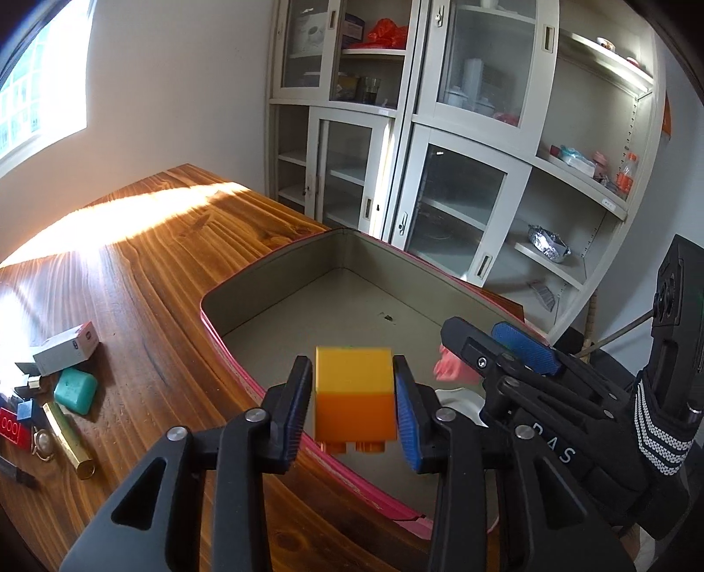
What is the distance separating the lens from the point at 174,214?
0.385 metres

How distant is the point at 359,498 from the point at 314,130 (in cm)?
129.3

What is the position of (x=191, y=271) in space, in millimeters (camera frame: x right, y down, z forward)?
(-187, -27, 284)

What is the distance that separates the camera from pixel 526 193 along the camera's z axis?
2.795ft

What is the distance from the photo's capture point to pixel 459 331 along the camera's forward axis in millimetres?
137

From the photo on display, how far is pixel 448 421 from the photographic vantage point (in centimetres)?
7.2

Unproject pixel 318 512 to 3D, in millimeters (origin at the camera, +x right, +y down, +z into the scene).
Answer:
(-18, 139, 129)

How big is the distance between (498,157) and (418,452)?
871mm

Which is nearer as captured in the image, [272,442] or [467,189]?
[272,442]

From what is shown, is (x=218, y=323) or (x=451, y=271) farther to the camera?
(x=451, y=271)

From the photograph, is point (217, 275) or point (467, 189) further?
point (467, 189)

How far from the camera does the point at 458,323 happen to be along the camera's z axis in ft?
0.453

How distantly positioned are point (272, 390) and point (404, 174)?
983 millimetres

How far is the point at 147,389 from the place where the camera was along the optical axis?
0.554 feet

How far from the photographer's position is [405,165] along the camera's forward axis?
2.934 ft

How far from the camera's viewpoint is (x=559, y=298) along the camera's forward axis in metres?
0.944

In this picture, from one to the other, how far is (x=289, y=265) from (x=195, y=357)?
12.2 cm
